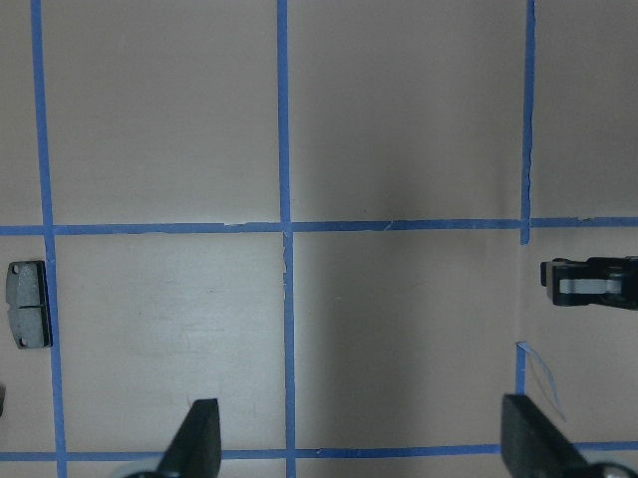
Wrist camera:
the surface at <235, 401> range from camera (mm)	481
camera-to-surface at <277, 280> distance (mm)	471
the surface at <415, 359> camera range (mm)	479
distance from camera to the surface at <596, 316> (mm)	478
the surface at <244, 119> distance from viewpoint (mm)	458
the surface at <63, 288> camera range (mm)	469
